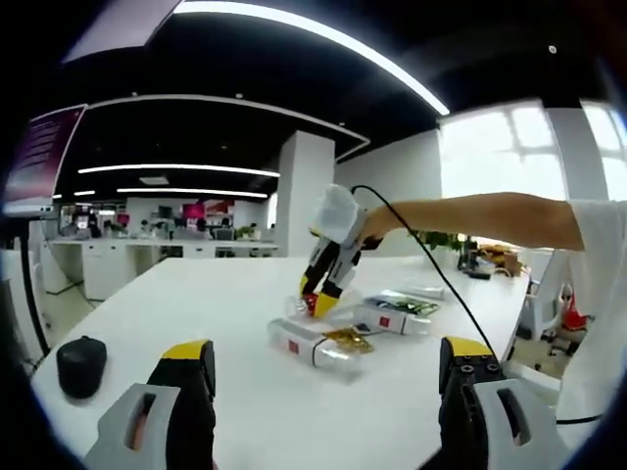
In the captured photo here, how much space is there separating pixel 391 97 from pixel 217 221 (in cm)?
448.2

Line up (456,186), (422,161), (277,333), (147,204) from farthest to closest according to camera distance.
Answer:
(147,204), (422,161), (456,186), (277,333)

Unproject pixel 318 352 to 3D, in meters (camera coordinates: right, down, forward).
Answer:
(-0.004, 0.108, 0.192)

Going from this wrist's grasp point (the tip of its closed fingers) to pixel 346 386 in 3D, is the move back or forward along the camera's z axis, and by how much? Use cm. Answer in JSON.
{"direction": "forward", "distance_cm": 3.9}

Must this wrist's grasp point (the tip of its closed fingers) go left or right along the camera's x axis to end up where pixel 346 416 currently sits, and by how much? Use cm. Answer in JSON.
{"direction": "right", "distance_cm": 2.1}

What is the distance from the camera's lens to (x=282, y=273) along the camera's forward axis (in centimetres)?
69.4

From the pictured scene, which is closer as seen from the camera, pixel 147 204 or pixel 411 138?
pixel 411 138

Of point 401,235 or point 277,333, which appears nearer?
point 277,333

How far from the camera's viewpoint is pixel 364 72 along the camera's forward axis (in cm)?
170.9

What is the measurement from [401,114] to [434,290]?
9.526 feet

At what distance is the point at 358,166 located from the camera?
362.0 centimetres

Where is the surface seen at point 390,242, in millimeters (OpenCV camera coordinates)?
(1005, -66, 2985)

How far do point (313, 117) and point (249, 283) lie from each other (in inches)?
110.54

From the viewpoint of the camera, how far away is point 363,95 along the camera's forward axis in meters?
2.127

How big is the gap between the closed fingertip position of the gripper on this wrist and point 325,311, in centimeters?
20.7

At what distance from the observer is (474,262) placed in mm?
787

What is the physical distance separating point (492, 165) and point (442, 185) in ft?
2.461

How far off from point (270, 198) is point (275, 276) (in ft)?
15.185

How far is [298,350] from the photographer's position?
0.682ft

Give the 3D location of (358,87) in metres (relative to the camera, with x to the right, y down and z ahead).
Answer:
(0.434, -1.968, 1.984)

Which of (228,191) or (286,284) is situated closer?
(286,284)

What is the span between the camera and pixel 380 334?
27.9 centimetres

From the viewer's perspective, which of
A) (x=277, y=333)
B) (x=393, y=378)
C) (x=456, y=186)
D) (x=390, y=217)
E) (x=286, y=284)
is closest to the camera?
(x=393, y=378)

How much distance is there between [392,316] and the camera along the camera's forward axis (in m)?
0.281

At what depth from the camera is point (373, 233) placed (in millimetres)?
330

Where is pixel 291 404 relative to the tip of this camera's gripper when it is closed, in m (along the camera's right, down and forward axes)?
(-0.023, 0.079, 0.008)

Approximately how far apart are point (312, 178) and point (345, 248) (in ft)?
9.657
